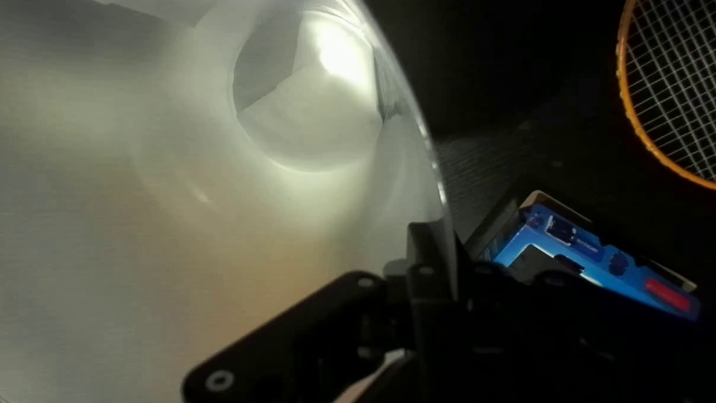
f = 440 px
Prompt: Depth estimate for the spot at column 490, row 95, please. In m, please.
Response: 0.420 metres

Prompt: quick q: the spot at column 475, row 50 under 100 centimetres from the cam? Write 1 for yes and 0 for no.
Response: 1

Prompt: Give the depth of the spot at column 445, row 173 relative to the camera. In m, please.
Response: 0.464 metres

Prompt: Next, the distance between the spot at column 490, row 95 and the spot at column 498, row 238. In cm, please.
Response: 14.8 centimetres

